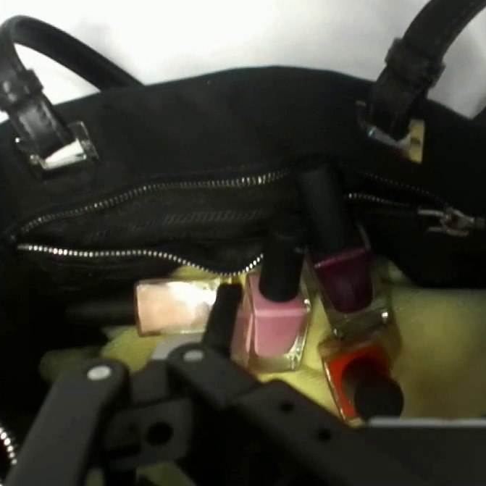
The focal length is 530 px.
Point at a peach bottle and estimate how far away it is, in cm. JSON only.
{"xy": [172, 309], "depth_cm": 25.0}
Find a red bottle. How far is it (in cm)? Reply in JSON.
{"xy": [350, 364], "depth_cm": 22.0}
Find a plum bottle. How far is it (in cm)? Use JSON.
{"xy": [342, 283], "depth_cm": 22.3}
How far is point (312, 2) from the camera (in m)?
0.247
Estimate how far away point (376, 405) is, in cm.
18.9
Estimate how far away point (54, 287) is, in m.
0.244
